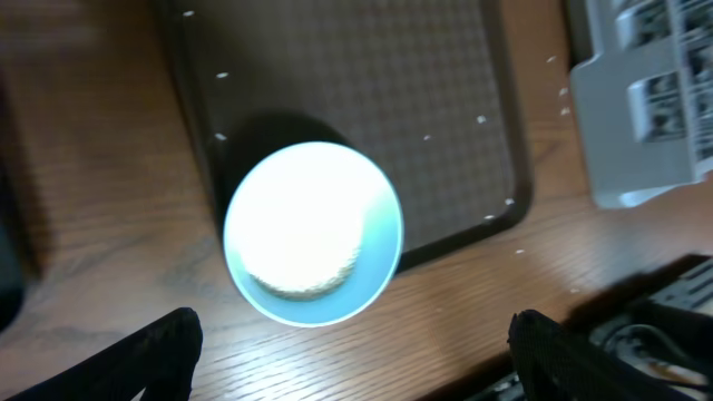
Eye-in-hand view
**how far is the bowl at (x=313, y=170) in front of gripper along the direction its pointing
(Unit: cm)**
16.7 centimetres.

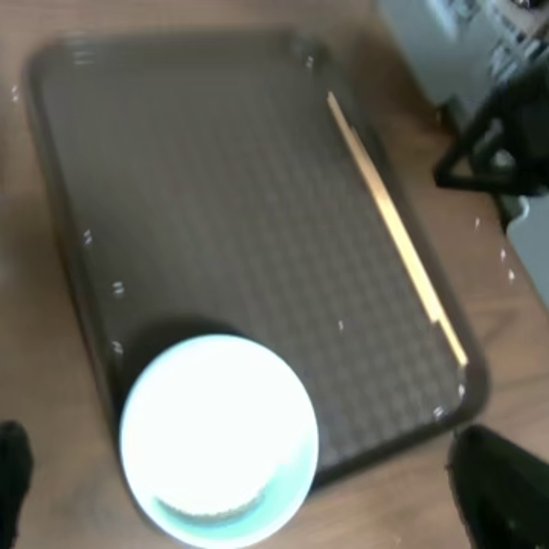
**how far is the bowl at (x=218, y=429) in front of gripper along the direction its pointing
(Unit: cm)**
18.1 centimetres.

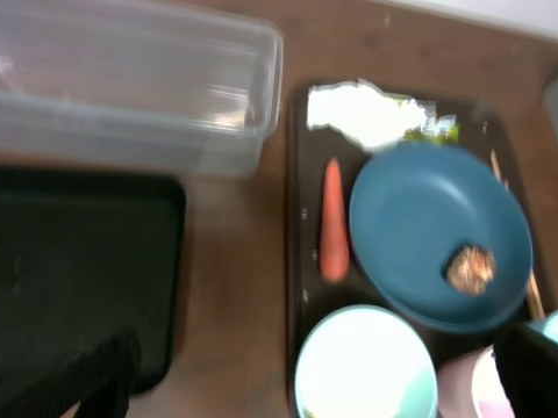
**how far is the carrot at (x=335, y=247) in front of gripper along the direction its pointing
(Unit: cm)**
24.0 centimetres.

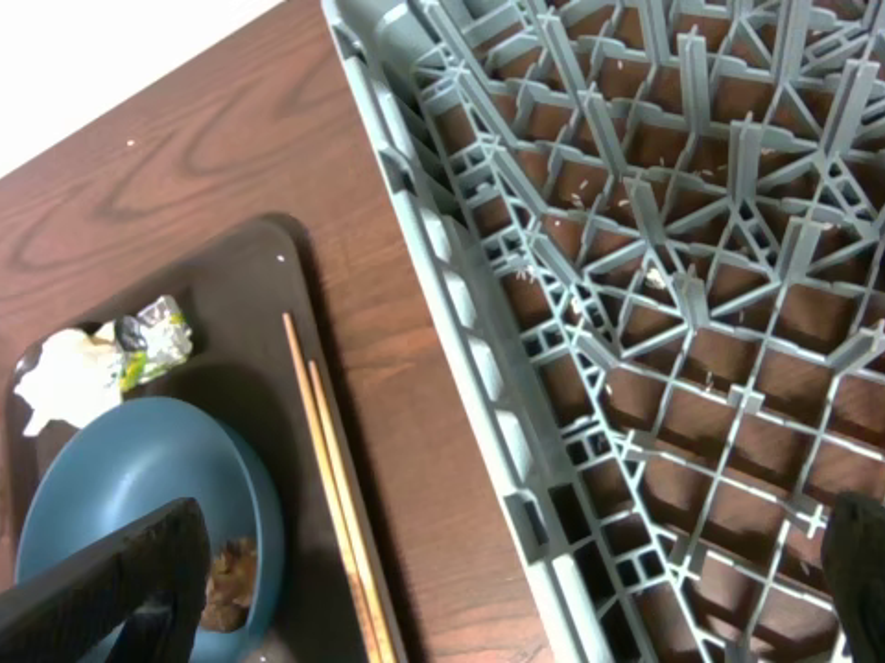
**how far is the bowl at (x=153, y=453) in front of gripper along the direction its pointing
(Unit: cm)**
27.6 centimetres.

